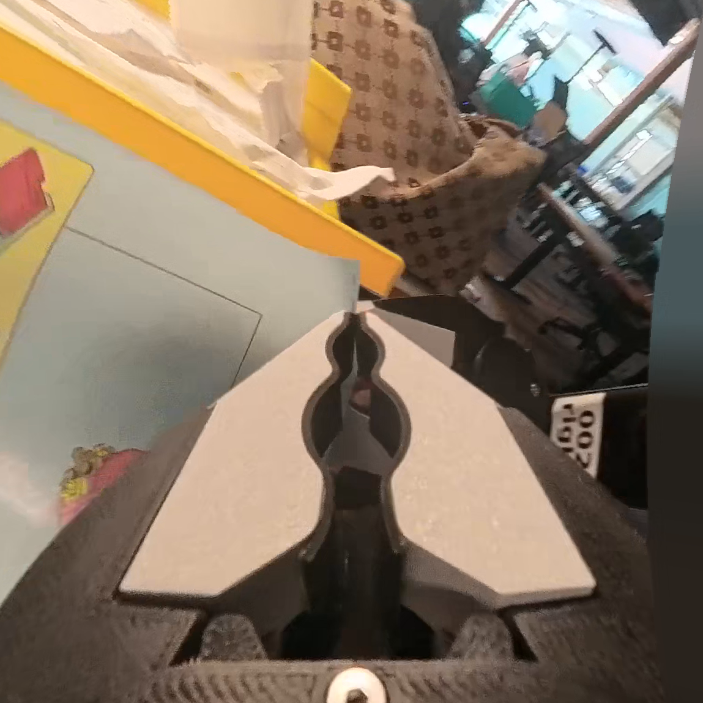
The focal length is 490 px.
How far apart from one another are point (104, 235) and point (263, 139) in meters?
0.204

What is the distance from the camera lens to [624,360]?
9.339ft

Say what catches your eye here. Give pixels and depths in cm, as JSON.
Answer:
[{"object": "patterned armchair", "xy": [411, 136], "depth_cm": 46.1}, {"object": "building-brick instruction booklet", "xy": [131, 352], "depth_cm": 13.2}]

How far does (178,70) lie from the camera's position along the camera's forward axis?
307 millimetres

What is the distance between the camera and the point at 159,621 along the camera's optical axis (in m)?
0.061

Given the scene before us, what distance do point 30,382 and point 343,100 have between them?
0.334 m

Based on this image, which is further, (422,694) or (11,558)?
(11,558)

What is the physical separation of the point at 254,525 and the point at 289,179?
0.256 metres

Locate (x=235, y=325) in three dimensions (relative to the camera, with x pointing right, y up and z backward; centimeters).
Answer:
(-3.2, 0.7, -13.9)

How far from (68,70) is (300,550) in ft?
0.586

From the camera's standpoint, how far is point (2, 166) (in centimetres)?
12.0

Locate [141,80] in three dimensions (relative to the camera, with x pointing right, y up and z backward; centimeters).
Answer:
(-9.1, 11.7, -21.9)

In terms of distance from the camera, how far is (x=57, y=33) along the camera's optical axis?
19.3 centimetres

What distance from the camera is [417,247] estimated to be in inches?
19.34

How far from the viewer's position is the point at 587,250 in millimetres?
2496

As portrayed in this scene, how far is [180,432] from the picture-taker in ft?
0.297

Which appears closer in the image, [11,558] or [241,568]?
[241,568]
